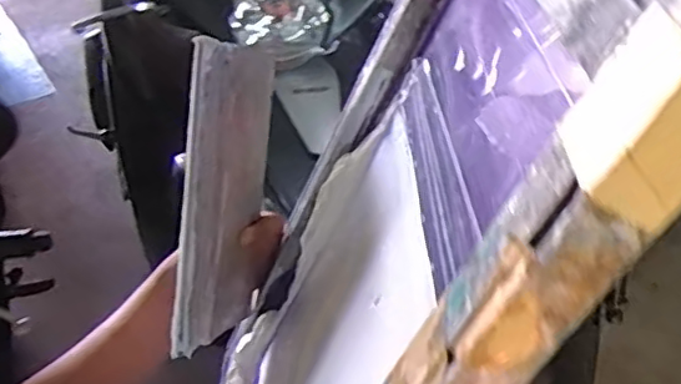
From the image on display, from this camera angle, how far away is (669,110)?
0.583ft

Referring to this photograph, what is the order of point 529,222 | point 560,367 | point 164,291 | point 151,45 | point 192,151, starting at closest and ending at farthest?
point 529,222 → point 192,151 → point 164,291 → point 560,367 → point 151,45

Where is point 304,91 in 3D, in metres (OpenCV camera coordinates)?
(-0.059, -0.166, 1.165)

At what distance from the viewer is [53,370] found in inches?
22.97

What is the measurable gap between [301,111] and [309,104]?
21mm

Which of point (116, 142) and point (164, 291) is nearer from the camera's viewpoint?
point (164, 291)

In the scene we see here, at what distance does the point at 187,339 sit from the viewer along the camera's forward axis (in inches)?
22.84

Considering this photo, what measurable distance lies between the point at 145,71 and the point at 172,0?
0.698m

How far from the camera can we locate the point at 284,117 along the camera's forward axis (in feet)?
3.852

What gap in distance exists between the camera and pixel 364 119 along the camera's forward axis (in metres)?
0.576

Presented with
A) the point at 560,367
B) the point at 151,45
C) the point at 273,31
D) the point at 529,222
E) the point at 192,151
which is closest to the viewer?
the point at 529,222

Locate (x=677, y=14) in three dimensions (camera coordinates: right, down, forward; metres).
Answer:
(0.087, -0.046, 0.183)

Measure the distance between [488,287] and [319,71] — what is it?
0.992m

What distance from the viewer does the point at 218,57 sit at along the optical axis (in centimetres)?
55.0

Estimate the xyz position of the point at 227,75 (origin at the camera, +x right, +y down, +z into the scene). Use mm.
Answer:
(-90, -93, 564)

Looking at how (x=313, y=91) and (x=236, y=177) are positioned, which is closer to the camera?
(x=236, y=177)

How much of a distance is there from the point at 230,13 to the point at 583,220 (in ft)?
3.197

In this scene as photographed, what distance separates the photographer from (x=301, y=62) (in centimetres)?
117.8

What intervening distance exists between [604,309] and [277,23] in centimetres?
100.6

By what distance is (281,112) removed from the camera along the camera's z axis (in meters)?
1.170

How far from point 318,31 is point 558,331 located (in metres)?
1.004

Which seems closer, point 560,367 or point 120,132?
point 560,367

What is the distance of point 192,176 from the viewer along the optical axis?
0.555 m
